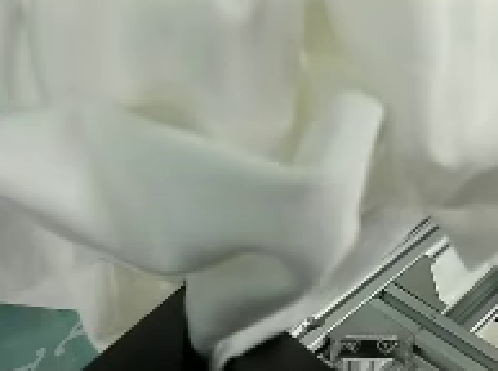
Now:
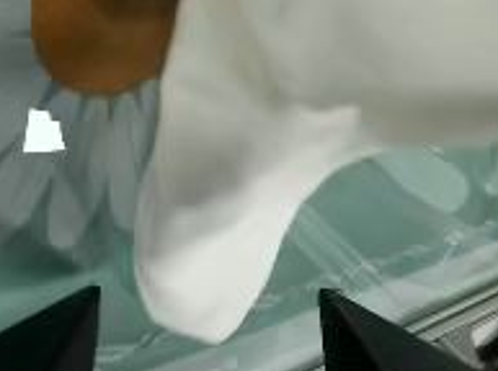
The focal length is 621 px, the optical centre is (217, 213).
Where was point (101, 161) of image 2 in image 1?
out of view
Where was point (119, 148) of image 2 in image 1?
out of view
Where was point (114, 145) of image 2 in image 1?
out of view
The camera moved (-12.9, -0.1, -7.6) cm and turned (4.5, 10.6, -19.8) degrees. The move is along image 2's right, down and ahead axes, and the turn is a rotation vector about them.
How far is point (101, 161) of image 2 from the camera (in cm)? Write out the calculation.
Match in image 1: out of view, so can't triangulate
Depth by eye ≈ 15.2 cm
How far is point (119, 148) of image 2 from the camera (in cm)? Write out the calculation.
Match in image 1: out of view, so can't triangulate
Depth by eye ≈ 15.3 cm
